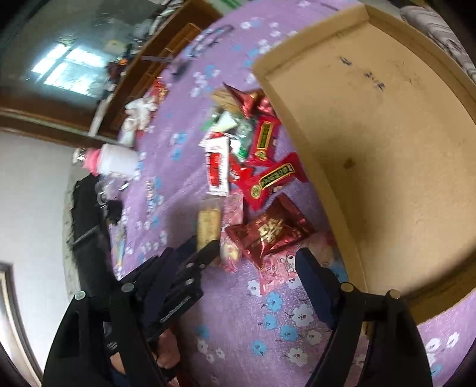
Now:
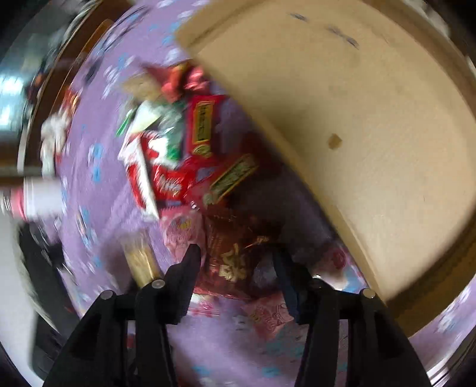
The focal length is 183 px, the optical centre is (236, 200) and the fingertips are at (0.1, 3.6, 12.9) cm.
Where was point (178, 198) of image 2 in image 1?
[237, 183]
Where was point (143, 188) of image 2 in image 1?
[222, 172]
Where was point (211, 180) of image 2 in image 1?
[262, 175]
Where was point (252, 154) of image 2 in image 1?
[291, 163]
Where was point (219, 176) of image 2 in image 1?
[267, 173]
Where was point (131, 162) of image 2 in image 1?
[212, 152]
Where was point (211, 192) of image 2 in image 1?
[259, 183]
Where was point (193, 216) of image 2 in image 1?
[242, 197]
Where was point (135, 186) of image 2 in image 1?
[214, 169]
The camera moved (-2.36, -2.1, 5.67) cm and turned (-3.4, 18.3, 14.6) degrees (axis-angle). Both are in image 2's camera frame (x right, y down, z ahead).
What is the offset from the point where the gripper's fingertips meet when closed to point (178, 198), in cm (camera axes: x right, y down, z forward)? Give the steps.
In image 1: (237, 183)
Lens distortion: small
Corrected for the turn = (237, 183) rotated by (3.4, -18.3, -14.6) degrees = (171, 179)
Parallax in y = 179 - 198 = -19 px
Pixels from centre = 179 - 200 = -21 px
Depth = (focal length × move down - pixels from centre × move ahead) / parallax = (183 × (-2.1) - (-21) × 5.67) / (-19) = (-384.3 - (-119.07)) / (-19) = -265.23 / (-19) = 14.0 cm
Right of the camera = (x - centre x) × depth / focal length = (178 - 236) × 14.0 / 183 = -4.4 cm
Down from the camera = (y - centre y) × depth / focal length = (198 - 200) × 14.0 / 183 = -0.2 cm
From the fingertips = (right, down, depth) - fingertips = (-4.4, -0.2, 14.0) - (0.1, 3.6, 12.9) = (-4.5, -3.8, 1.1) cm
Between the fingers? no
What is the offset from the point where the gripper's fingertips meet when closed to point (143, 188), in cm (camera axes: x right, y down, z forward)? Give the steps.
In image 1: (222, 172)
Lens distortion: too large to triangulate
Estimated depth ≈ 14.1 cm
Right of the camera ≈ -7.9 cm
Down from the camera ≈ -1.0 cm
From the fingertips = (right, down, depth) - fingertips = (-7.9, -1.0, 14.1) - (0.1, 3.6, 12.9) = (-8.0, -4.6, 1.2) cm
Between the fingers? no
